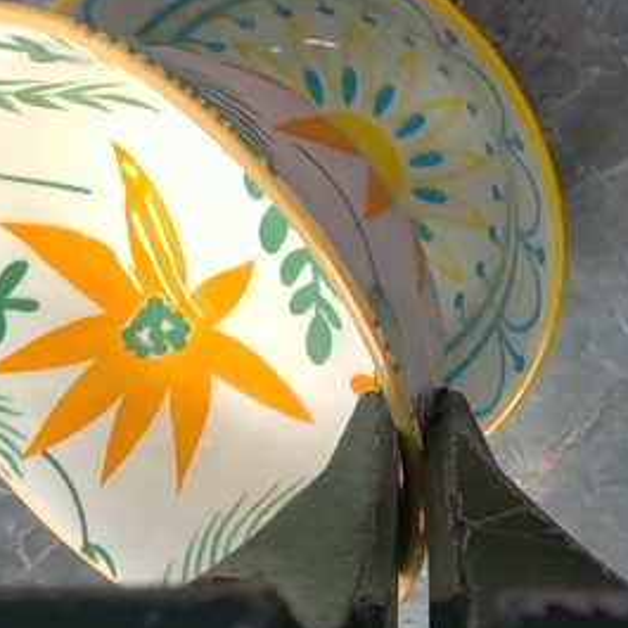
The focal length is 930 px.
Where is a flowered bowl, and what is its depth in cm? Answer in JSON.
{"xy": [295, 3], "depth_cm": 17.7}
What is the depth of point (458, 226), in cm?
19.1
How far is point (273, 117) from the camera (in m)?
0.126
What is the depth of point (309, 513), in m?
0.095
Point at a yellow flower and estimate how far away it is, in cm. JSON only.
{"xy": [152, 347], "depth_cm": 19.9}
